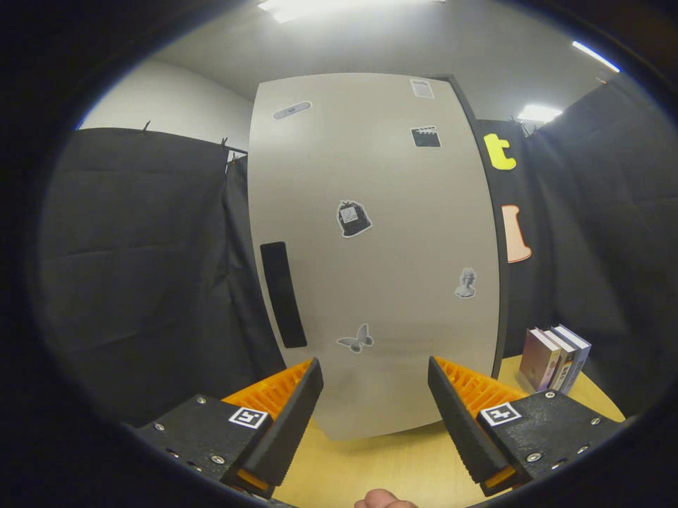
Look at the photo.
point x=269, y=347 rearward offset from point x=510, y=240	165 mm
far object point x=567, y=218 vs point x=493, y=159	Point x=493, y=159
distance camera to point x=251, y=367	962 mm
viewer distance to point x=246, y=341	997 mm
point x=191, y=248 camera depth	925 mm
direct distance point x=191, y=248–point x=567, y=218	1745 mm
